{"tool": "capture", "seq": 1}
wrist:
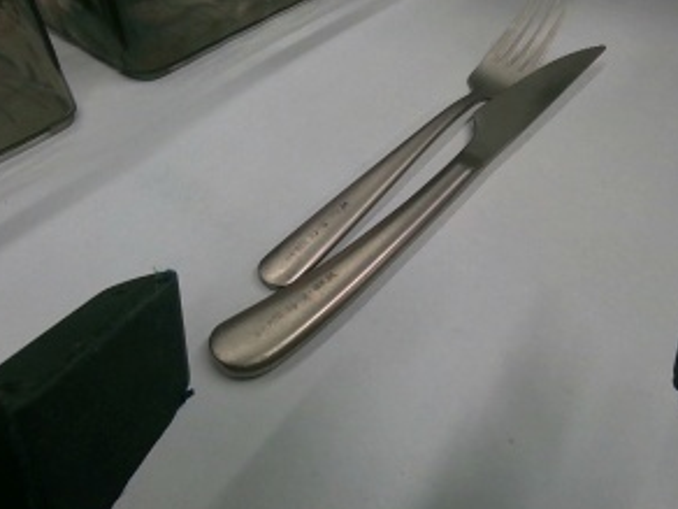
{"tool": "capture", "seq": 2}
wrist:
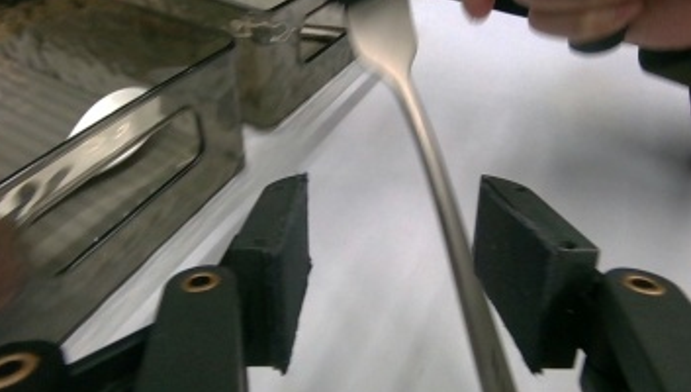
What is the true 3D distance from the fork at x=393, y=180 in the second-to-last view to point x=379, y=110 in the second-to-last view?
About 4.3 centimetres.

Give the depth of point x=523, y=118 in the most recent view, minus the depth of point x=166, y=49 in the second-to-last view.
10.1 centimetres.

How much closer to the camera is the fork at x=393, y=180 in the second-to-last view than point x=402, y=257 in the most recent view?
3.4 centimetres.

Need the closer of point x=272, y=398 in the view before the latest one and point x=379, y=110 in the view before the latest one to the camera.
Point x=272, y=398 in the view before the latest one.

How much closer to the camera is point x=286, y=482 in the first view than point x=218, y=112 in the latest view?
8.5 centimetres.

